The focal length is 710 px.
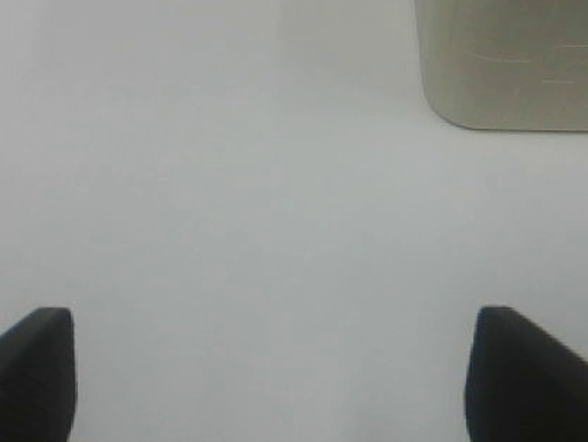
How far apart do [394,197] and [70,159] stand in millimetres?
181

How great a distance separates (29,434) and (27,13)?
40.8 cm

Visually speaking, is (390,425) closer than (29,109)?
Yes

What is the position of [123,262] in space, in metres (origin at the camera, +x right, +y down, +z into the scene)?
(-0.087, 0.021, 0.362)

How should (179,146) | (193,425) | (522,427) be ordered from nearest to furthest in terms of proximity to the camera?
(522,427) → (193,425) → (179,146)

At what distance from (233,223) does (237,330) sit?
60 mm

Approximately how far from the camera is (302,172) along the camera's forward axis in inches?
15.39

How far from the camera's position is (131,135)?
402mm

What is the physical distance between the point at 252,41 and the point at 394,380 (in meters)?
0.225

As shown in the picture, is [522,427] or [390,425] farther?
[390,425]

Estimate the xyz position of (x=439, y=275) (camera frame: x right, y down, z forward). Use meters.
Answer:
(0.073, 0.027, 0.361)

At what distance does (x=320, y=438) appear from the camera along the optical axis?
321mm

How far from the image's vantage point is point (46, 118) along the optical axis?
1.333ft

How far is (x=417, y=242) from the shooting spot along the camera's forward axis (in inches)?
14.54

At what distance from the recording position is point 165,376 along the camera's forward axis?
1.093 ft

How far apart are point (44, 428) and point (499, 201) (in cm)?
31.6

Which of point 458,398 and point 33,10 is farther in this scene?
point 33,10

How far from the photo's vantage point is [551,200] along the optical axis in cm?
38.3

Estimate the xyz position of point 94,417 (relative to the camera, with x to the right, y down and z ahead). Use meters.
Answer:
(-0.090, 0.088, 0.323)

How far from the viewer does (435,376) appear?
33.6 cm

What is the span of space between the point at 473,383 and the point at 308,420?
0.701 feet

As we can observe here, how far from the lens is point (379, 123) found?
408 mm

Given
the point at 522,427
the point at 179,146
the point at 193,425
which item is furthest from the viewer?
the point at 179,146
